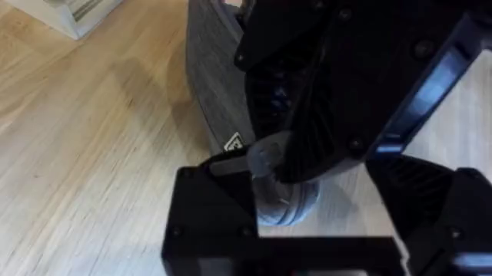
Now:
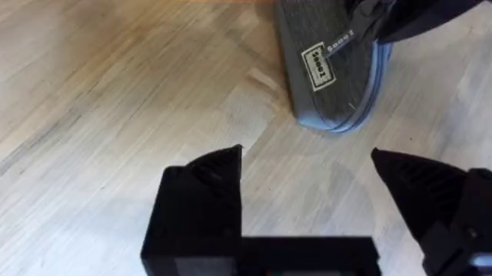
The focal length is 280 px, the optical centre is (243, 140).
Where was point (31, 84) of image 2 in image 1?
out of view
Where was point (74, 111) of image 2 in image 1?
out of view
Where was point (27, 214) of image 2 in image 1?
out of view
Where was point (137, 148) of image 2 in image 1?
out of view
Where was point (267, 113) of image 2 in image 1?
hidden
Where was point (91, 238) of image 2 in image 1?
out of view
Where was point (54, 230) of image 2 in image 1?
out of view
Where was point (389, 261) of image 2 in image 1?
out of view
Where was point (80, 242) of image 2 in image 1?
out of view
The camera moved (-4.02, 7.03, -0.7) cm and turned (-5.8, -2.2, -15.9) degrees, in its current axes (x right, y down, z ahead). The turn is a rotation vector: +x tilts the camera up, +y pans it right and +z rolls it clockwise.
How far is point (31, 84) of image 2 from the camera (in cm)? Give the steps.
Same point in image 1: out of view, so can't triangulate
Depth ≈ 22.5 cm
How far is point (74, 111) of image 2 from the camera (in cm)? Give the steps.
Same point in image 1: out of view, so can't triangulate
Depth ≈ 22.6 cm
